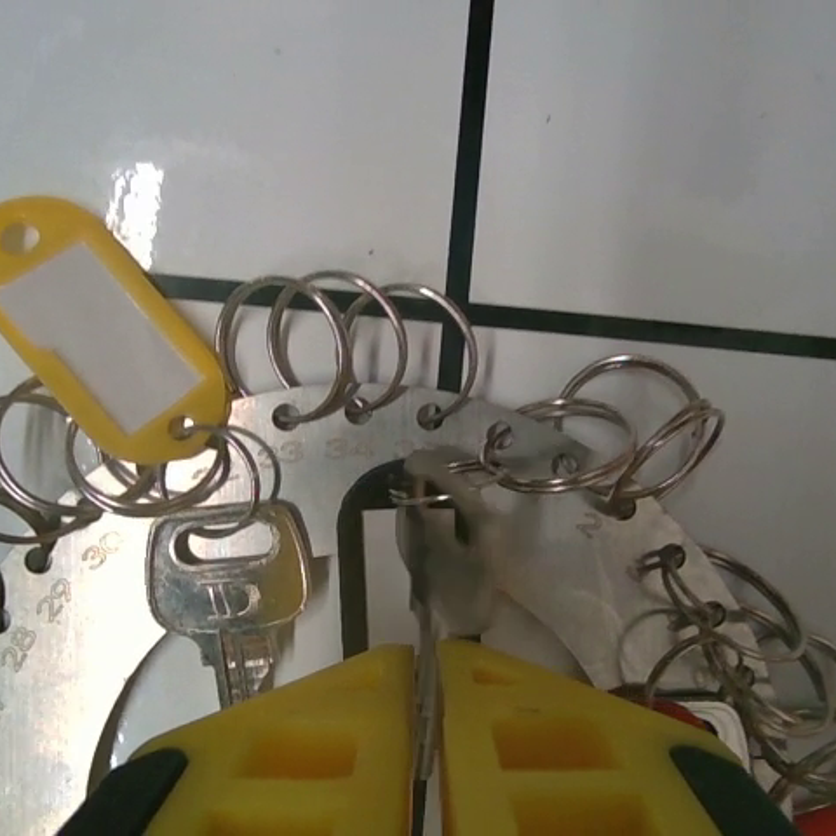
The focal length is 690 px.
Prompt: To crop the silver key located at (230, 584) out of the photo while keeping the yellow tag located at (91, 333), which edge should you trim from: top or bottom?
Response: bottom

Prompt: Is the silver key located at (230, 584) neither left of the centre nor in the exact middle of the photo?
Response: no

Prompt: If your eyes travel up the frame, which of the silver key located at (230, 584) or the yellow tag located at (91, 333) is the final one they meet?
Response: the yellow tag

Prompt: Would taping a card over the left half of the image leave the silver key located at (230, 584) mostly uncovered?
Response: no

